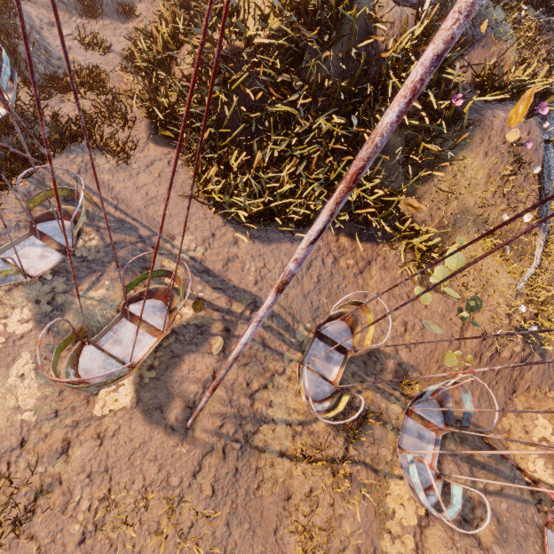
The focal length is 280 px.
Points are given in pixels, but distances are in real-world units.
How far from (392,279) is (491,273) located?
102 inches

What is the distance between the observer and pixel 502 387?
801 centimetres

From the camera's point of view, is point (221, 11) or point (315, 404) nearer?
point (315, 404)

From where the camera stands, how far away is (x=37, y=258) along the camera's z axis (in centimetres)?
547

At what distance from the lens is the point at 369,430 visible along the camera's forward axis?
229 inches

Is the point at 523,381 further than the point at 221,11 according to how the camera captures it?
Yes

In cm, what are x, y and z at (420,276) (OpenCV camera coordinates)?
(415, -1, 825)

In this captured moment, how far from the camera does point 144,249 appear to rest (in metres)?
6.38

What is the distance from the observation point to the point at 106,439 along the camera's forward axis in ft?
15.1

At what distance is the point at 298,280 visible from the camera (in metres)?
7.23

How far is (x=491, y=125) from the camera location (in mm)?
7916

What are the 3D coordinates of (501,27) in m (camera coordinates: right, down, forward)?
(6.67, -7.44, 8.52)

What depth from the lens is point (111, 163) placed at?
7.22m

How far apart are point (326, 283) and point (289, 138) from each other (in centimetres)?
400

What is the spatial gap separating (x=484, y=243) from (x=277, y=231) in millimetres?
6152

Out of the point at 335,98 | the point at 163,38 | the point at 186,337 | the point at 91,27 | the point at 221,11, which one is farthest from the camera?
the point at 91,27

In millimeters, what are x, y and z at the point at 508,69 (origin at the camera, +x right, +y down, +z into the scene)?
(7073, -6340, 8750)

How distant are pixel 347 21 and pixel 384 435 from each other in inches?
368

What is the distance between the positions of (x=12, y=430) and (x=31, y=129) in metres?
6.37

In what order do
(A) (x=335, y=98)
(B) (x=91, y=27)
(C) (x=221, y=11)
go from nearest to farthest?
(A) (x=335, y=98) → (C) (x=221, y=11) → (B) (x=91, y=27)

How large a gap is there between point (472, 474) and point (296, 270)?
7.31m

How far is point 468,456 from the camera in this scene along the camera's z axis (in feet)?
21.0

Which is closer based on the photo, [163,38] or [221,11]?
[221,11]
